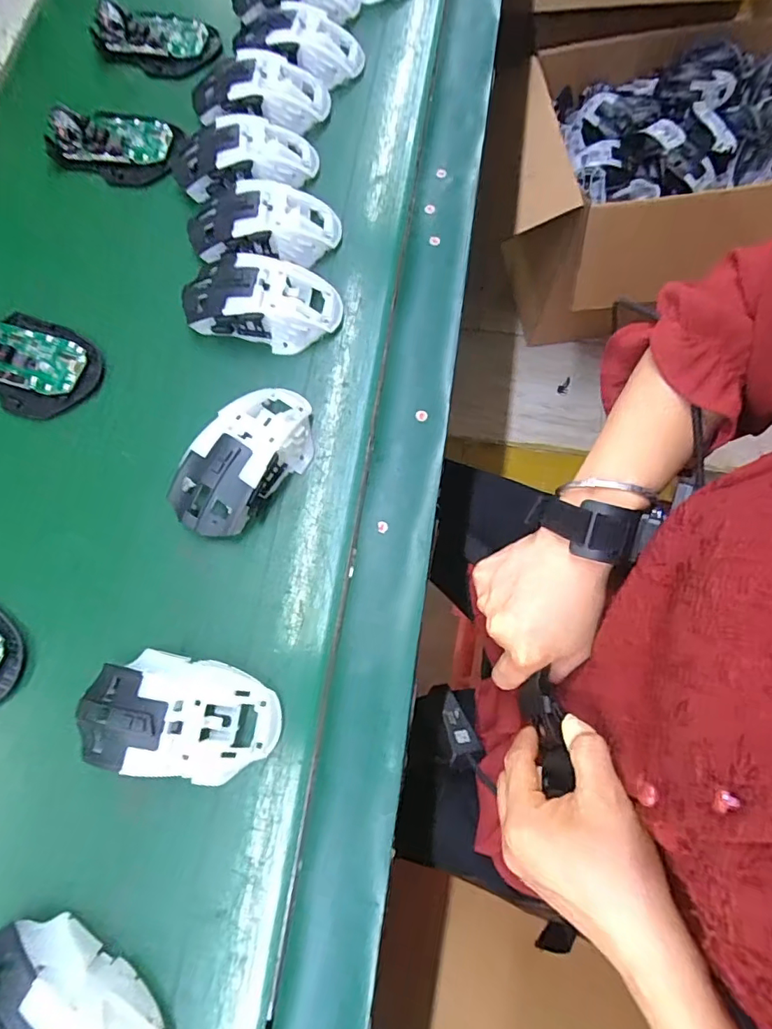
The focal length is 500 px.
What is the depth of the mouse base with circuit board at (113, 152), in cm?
42.9
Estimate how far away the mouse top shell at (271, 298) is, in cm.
37.3
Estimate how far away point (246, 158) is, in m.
0.390
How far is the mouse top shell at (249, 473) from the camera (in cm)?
33.6
